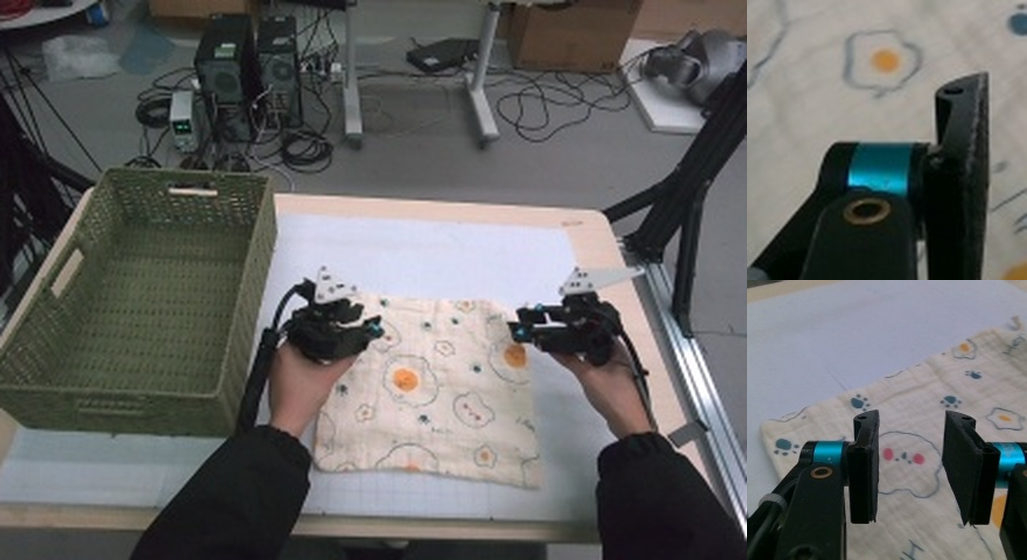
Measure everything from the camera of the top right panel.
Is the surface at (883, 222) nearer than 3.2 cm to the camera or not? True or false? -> False
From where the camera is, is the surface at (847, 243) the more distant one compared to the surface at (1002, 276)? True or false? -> False
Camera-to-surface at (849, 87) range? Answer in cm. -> 20.5 cm
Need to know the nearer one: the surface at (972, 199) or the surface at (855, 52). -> The surface at (972, 199)
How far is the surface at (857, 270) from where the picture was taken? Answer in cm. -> 6.2 cm
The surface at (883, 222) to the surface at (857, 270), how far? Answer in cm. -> 0.9 cm
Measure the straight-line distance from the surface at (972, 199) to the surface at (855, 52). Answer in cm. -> 14.0 cm
